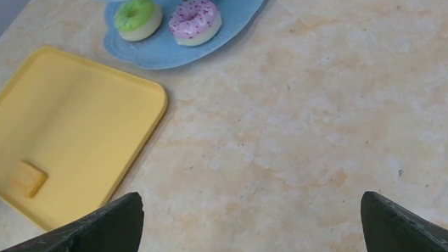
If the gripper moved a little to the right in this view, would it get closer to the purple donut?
No
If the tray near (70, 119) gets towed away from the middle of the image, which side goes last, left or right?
Right
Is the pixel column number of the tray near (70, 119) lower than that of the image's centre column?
Yes
